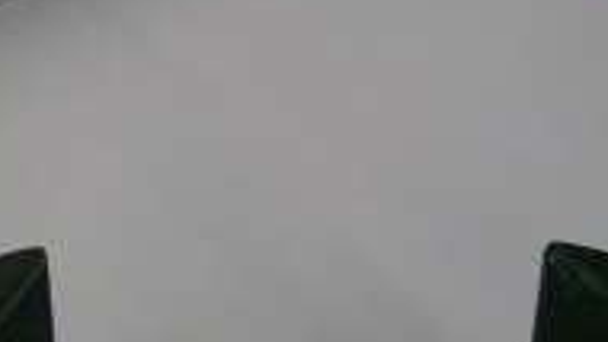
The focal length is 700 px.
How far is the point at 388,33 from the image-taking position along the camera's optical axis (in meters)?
0.318

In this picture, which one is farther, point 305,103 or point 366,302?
point 305,103

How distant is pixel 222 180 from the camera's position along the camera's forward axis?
0.846 feet

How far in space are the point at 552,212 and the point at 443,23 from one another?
10.6cm

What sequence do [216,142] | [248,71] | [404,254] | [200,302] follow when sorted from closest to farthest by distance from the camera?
[200,302] → [404,254] → [216,142] → [248,71]

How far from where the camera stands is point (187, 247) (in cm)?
23.7

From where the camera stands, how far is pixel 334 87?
0.294 metres

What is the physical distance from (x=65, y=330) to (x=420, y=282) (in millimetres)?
119

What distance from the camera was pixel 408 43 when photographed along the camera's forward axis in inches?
12.41

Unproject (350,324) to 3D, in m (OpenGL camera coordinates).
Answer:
(0.015, -0.050, -0.225)

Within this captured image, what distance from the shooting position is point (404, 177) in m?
0.267

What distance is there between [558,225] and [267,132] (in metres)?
0.112

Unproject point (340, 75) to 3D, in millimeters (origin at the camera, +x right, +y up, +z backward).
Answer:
(14, 39, -299)

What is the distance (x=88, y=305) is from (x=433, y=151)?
0.466 ft

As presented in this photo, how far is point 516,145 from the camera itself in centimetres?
28.3

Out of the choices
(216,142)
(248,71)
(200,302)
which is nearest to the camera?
(200,302)

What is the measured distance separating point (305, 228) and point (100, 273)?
0.073m

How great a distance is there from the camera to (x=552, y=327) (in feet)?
0.315

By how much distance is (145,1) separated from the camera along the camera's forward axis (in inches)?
12.52

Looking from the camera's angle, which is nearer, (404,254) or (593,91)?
(404,254)

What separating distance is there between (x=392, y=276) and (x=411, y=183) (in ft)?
0.138

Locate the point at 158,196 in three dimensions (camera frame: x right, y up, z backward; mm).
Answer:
(-53, -9, -250)

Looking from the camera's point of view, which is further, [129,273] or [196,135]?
[196,135]
